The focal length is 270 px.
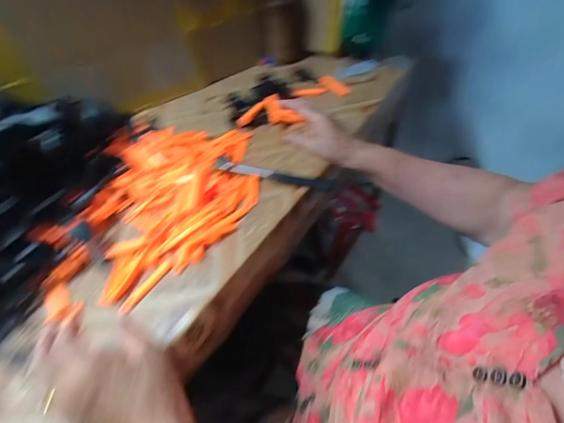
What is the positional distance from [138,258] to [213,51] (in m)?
0.931

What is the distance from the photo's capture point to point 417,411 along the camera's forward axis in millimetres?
201

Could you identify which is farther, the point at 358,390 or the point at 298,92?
the point at 298,92

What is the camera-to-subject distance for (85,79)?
0.700 meters

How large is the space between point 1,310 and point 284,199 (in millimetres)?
397

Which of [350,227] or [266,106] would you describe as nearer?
[266,106]

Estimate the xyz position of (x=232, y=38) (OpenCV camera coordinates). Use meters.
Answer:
(-0.161, -0.562, 0.895)

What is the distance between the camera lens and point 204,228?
1.298 feet

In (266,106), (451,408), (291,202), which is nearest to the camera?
(451,408)

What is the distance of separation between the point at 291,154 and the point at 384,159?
17.5 centimetres

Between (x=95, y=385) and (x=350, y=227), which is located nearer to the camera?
(x=95, y=385)

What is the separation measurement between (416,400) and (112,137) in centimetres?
58.2

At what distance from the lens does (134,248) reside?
0.391 metres

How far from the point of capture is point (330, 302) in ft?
1.557

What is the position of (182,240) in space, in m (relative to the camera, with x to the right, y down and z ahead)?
(-0.141, 0.041, 0.387)

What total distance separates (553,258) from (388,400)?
0.165m

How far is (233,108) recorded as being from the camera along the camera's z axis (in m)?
0.651

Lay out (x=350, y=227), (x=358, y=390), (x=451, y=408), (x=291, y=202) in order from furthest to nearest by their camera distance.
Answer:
(x=350, y=227), (x=291, y=202), (x=358, y=390), (x=451, y=408)

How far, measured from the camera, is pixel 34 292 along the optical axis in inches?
14.20

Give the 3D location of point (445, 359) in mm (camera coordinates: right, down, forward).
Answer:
(132, 120, 223)

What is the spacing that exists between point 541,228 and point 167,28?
679 mm

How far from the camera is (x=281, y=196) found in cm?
44.9

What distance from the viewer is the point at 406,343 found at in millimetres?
234
